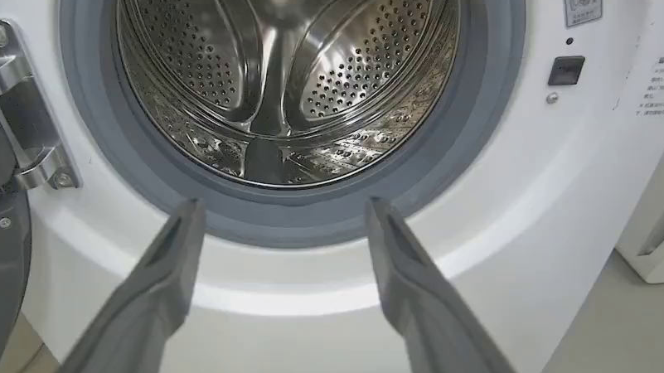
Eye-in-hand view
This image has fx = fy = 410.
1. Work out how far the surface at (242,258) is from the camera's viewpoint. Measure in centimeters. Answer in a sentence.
From where the picture was taken, the surface at (242,258) is about 41.0 cm away.
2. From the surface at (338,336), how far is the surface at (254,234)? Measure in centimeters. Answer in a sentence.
The vector from the surface at (338,336) to the surface at (254,234) has a length of 16.9 cm.
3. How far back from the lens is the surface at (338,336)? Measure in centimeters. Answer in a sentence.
In this image, the depth of the surface at (338,336) is roughly 46.8 cm.
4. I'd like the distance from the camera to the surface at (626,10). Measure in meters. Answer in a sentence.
Looking through the camera, the surface at (626,10) is about 0.294 m away.
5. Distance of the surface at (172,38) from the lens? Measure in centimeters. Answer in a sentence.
In this image, the depth of the surface at (172,38) is roughly 62.0 cm.
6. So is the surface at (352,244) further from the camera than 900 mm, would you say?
No
